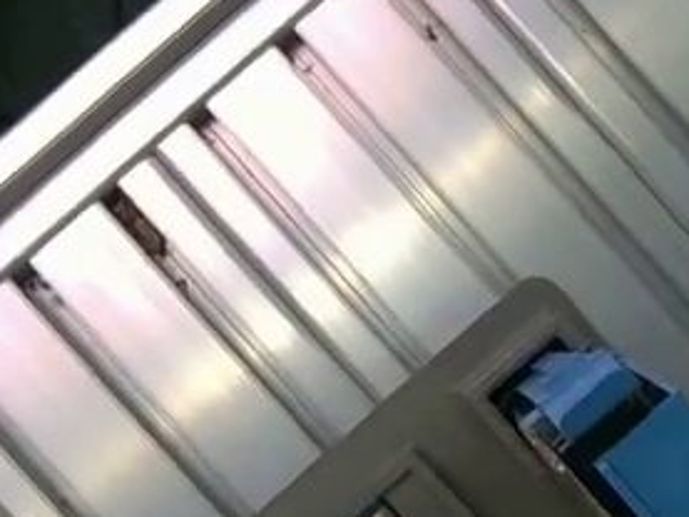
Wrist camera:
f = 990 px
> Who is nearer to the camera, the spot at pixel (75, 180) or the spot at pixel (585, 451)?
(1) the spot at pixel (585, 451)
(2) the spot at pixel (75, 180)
1
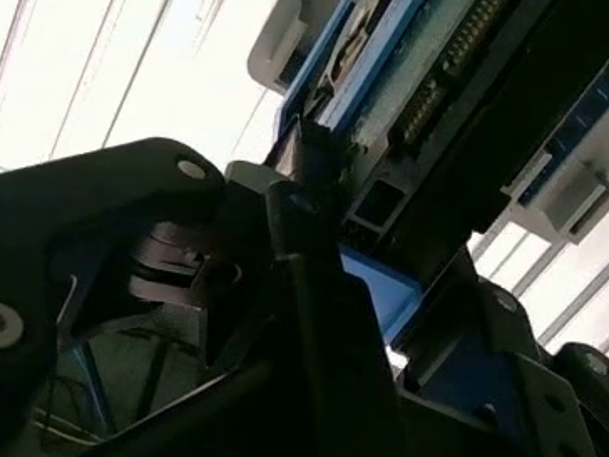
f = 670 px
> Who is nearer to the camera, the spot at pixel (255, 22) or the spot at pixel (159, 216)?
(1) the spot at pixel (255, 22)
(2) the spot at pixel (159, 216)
2
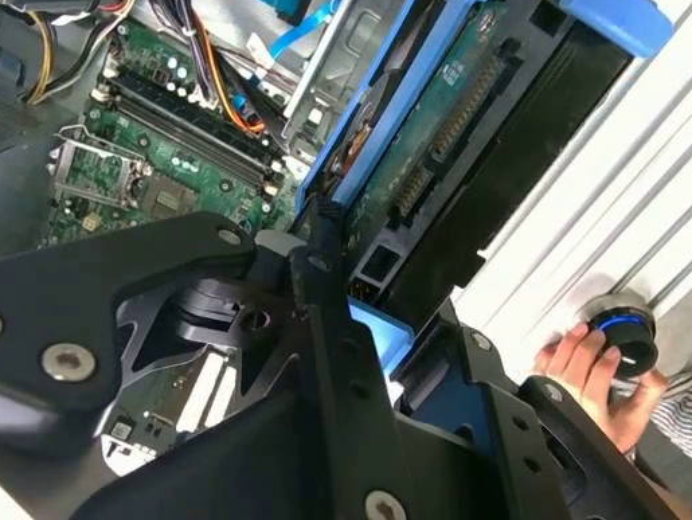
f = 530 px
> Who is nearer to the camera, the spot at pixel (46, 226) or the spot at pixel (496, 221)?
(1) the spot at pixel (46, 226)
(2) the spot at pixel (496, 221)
2
